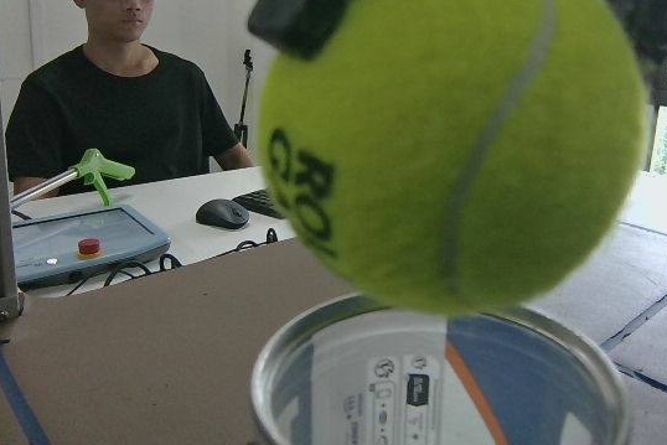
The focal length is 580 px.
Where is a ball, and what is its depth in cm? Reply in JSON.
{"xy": [453, 117], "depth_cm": 8.2}
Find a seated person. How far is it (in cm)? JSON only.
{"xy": [112, 99], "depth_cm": 138.7}
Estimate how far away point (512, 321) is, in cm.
16.1
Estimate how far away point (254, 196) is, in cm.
120.7
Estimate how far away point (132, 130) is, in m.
1.406
